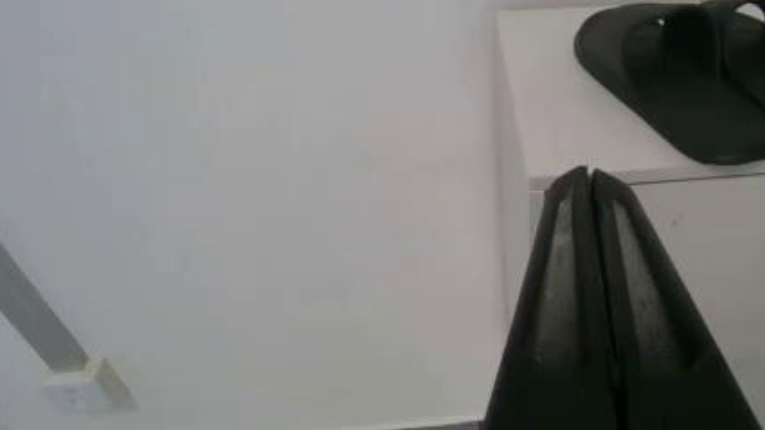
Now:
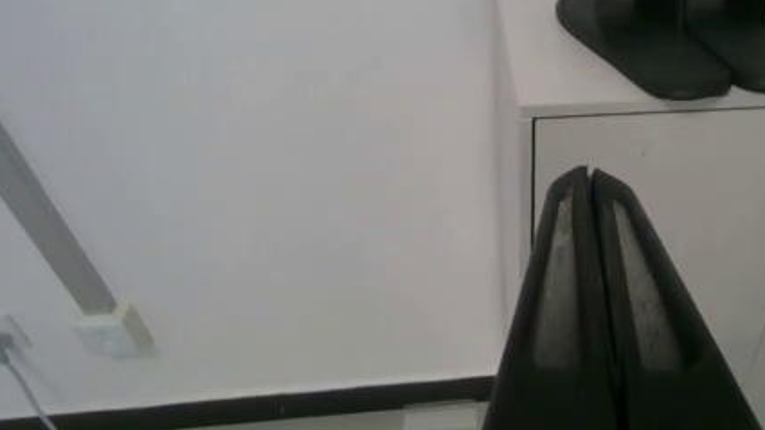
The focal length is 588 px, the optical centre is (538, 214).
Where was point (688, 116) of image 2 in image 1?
[731, 180]
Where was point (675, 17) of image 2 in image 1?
[713, 59]
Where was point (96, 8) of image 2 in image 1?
[50, 45]
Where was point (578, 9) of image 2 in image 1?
[602, 51]
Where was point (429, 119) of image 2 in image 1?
[426, 159]
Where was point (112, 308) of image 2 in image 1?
[83, 364]
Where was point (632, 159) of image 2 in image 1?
[666, 230]
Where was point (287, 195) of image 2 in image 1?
[272, 241]
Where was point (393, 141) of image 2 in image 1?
[387, 182]
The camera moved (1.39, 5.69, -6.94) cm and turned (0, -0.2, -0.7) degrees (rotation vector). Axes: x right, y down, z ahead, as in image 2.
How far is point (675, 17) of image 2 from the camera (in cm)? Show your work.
Same point in image 1: (713, 59)
Lens distortion: small
Corrected for the turn = (713, 59) rotated by (0, 0.2, 0.7) degrees = (717, 61)
Disparity in y = 61 - 17 = 44 px
Pixels from centre = 61 - 214 = -153 px
Depth = (focal length * move down - pixels from centre * move ahead) / disparity = (588 * 5.69 - (-153) * (-6.94)) / 44 = (3345.72 - 1061.82) / 44 = 2283.9 / 44 = 51.9 cm
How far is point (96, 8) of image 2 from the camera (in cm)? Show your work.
Same point in image 1: (50, 45)
Lens distortion: small
Corrected for the turn = (50, 45) rotated by (0, 0.2, 0.7) degrees = (56, 40)
Disparity in x = 56 - 96 = -40 px
Pixels from centre = 56 - 538 = -482 px
Depth = (focal length * move right - pixels from centre * move ahead) / disparity = (588 * 1.39 - (-482) * (-6.94)) / (-40) = (817.32 - 3345.08) / (-40) = -2527.76 / (-40) = 63.2 cm
